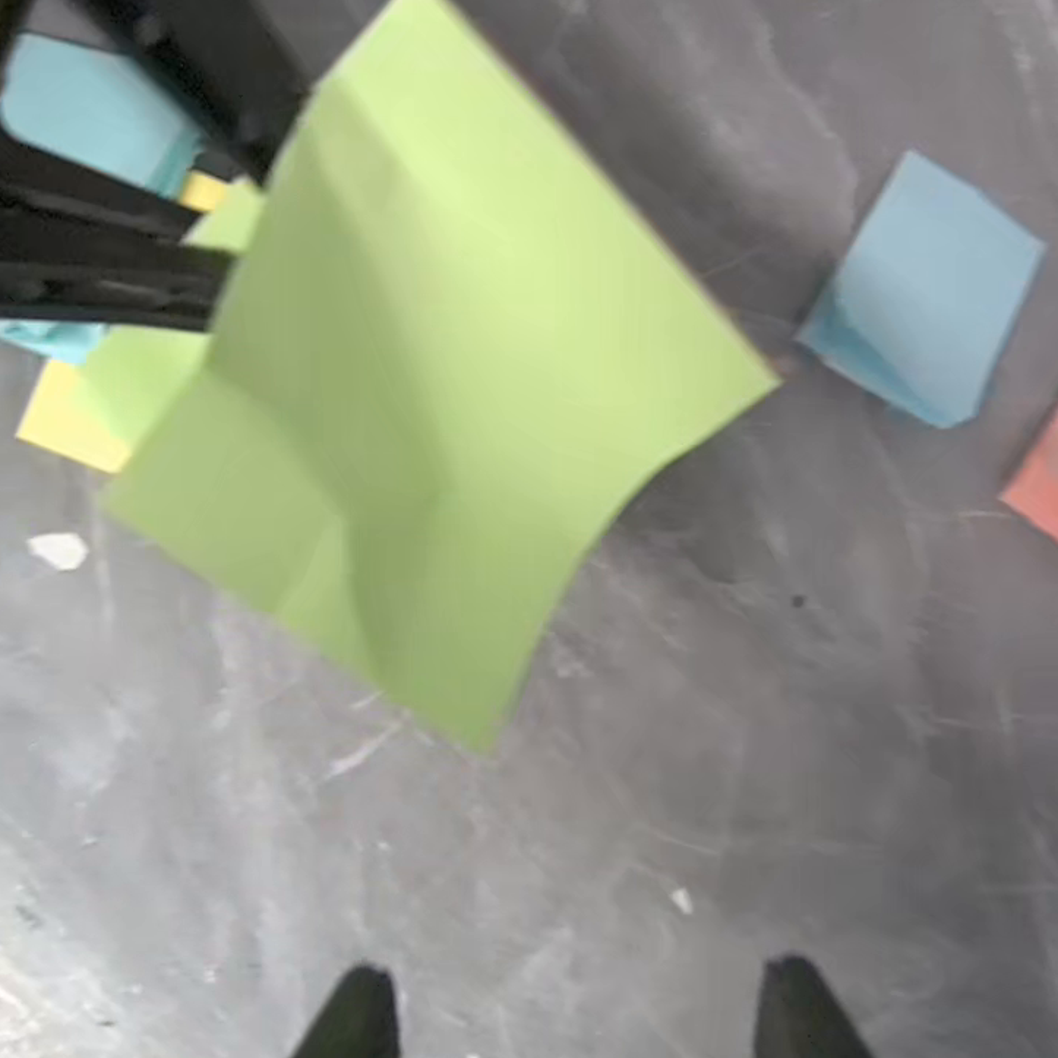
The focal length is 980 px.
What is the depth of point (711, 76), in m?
0.304
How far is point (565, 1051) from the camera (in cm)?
23.7
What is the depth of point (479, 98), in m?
0.127
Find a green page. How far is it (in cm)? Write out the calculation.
Location: (425, 391)
Opposite edges: (246, 603), (606, 176)
Span in pixels = sqrt((606 - 246)**2 + (603 - 176)**2) = 559 px
Real span ~ 7.0 cm
Depth = focal length * real span / span in pixels = 980 * 7.0 / 559 = 12.3 cm
